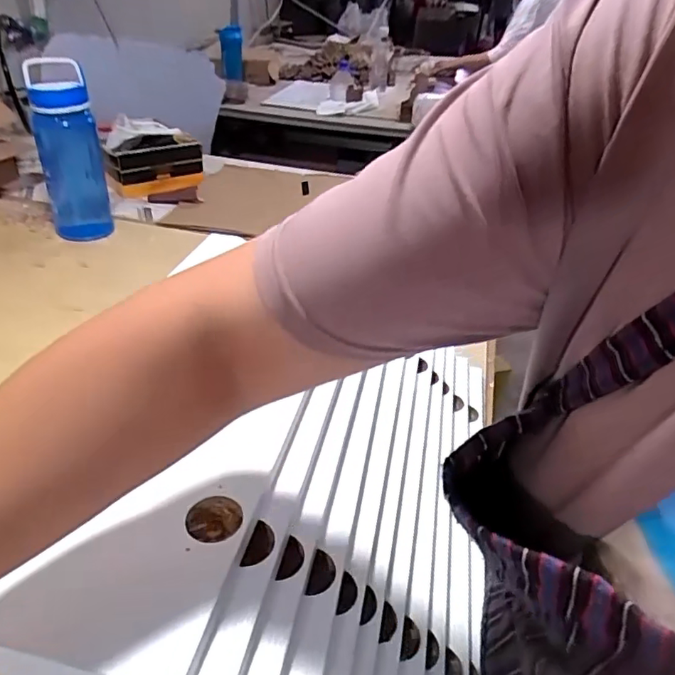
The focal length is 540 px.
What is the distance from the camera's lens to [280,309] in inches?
9.02

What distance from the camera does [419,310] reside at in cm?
22.0

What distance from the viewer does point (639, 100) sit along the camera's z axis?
0.555ft

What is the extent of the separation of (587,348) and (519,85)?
0.114 meters

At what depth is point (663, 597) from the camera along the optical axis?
0.675ft

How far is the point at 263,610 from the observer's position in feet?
1.012

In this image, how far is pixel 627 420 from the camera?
0.215m

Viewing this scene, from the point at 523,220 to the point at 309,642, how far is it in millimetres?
268

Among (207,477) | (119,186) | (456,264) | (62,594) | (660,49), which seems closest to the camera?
(660,49)

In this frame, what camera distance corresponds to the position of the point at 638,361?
21.2 centimetres

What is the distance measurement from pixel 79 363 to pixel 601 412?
220mm

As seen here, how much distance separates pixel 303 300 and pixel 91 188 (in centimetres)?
103.8

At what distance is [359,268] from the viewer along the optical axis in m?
0.217

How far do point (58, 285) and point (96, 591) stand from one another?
0.704 metres

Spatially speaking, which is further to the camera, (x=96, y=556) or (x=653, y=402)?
(x=96, y=556)

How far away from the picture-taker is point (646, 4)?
0.170 m

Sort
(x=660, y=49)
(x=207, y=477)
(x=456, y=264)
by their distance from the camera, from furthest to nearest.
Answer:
(x=207, y=477)
(x=456, y=264)
(x=660, y=49)

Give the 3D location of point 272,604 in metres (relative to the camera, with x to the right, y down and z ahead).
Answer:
(-0.038, 0.157, 0.313)

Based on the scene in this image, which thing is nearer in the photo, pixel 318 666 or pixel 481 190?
pixel 481 190

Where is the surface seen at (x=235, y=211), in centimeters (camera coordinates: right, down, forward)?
(-26.1, -31.7, 136.9)

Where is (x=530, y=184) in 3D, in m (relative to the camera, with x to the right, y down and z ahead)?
(0.065, -0.052, 0.188)

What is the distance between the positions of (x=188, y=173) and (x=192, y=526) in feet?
3.992
